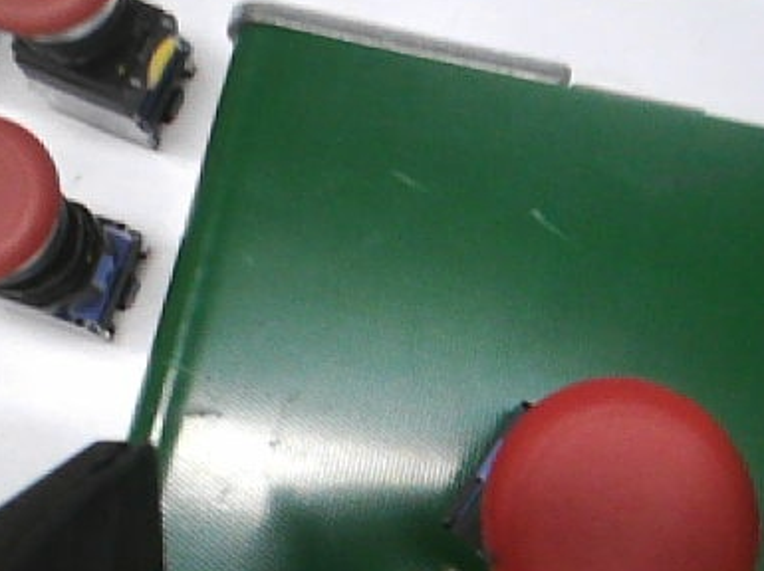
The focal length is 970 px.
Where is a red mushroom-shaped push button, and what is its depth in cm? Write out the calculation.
Location: (620, 518)
Opposite edges: (483, 523), (757, 523)
Size in pixels = 757 - 483 = 274 px
Actual size ≈ 3.5 cm
Distance from the camera = focal length · actual size / size in pixels = 970 · 3.5 / 274 = 12.4 cm
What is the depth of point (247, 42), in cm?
22.5
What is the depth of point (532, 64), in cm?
22.6
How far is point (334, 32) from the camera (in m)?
0.23
